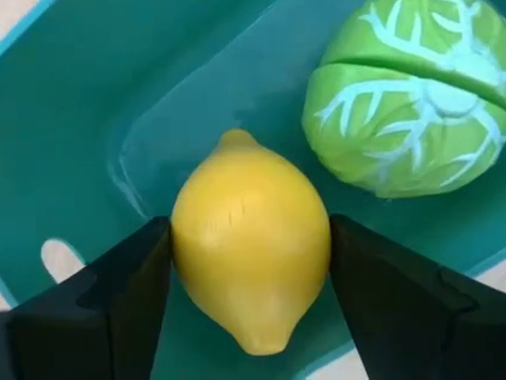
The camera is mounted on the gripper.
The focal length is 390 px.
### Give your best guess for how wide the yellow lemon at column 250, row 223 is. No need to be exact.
about 4 cm

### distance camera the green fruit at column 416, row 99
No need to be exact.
about 8 cm

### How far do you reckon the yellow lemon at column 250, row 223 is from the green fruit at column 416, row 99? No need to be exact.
about 4 cm

